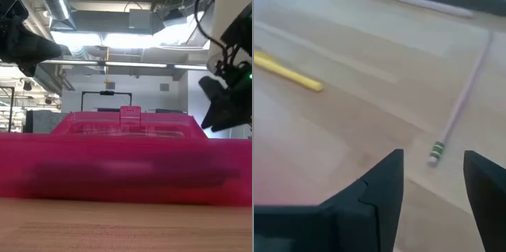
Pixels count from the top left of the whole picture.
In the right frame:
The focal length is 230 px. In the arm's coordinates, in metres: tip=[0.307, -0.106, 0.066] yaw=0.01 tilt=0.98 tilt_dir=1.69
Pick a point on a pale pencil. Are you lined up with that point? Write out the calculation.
Pale pencil: at (459, 105)
Going straight down, the gripper lands at: (442, 208)
Gap right in the picture ≈ 0.024 m
Gap up in the picture ≈ 0.098 m
Picture right, in the arm's axes = (cos(yaw), sin(yaw)) = (cos(0.01), sin(0.01)) = (1.000, 0.010)
Picture up, in the arm's axes = (-sin(yaw), cos(yaw)) = (-0.010, 1.000)
Move = gap right × picture right + gap up × picture up = 0.024 × (1.000, 0.010) + 0.098 × (-0.010, 1.000) = (0.023, 0.098) m
New position = tip + move = (0.307, -0.106) + (0.023, 0.098) = (0.330, -0.008) m
Length of the move = √(0.023² + 0.098²) = 0.101 m
Lined up (within 0.02 m)? 0.101 ≥ 0.02, so no
